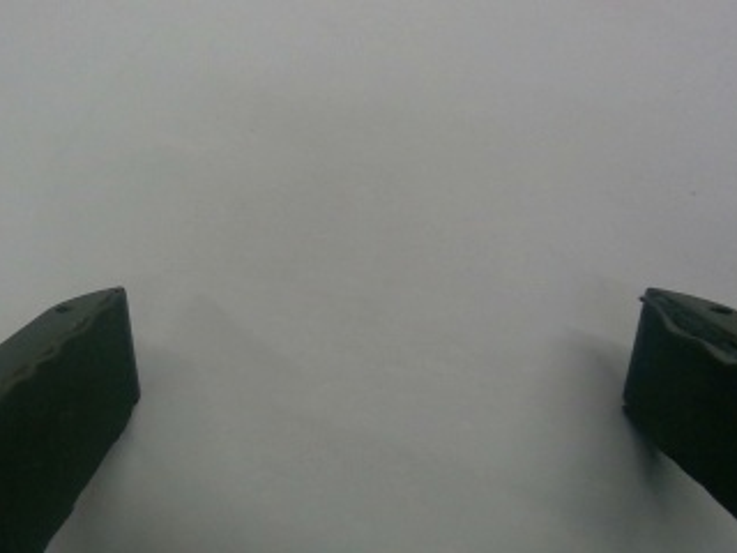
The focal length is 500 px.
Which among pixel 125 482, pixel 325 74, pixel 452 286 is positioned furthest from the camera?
pixel 325 74

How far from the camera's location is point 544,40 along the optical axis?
0.470 ft

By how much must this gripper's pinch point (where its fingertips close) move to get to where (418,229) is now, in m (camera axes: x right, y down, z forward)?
(0.010, -0.017, 0.000)

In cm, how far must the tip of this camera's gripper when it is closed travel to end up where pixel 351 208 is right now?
2.2

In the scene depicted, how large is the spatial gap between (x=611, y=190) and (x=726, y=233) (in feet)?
0.085

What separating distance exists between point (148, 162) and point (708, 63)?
15.0 centimetres

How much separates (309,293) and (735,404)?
0.071 meters

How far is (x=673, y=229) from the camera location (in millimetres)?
117

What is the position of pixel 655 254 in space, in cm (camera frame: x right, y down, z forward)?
(6.3, -0.5, 11.4)

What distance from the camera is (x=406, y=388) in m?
0.097

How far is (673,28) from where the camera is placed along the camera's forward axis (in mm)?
148

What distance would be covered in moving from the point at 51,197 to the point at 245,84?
0.180 ft

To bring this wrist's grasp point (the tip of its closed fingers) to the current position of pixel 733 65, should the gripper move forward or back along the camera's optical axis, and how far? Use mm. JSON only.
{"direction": "forward", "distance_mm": 29}

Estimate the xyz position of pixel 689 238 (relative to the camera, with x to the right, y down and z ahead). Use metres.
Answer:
(0.071, -0.008, 0.116)

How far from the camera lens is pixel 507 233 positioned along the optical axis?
0.114m

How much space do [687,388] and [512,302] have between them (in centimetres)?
3.8

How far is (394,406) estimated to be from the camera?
0.095 meters

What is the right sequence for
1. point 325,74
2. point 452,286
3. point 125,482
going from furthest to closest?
point 325,74 > point 452,286 > point 125,482

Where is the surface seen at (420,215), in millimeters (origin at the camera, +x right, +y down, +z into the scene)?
(12, -14, 115)

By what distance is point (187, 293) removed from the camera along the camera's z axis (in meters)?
0.103

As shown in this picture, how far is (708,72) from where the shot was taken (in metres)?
0.140

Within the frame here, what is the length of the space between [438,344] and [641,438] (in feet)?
0.133

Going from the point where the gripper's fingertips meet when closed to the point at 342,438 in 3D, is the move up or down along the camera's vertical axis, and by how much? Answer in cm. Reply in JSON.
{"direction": "down", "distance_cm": 2.4}

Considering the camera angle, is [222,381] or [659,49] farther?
[659,49]

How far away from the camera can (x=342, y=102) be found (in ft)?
0.417

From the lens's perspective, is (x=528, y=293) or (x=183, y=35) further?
(x=183, y=35)

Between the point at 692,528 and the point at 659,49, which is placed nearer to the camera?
the point at 692,528
